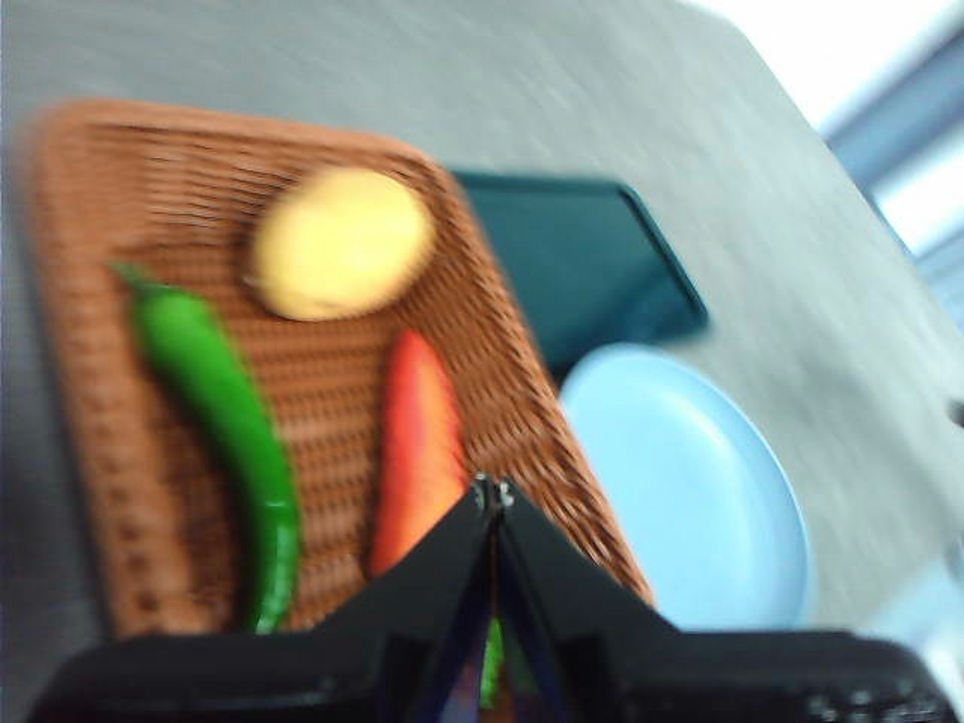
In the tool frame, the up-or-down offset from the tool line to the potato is 1.7 centimetres up.
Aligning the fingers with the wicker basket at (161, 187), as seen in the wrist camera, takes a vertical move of 3.7 centimetres up.
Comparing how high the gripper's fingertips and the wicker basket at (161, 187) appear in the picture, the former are lower.
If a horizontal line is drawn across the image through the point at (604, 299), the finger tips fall below it.
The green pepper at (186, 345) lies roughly 18.0 centimetres from the fingertips.
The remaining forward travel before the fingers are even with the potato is 18.6 centimetres.
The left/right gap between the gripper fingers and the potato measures 6.4 centimetres to the left.
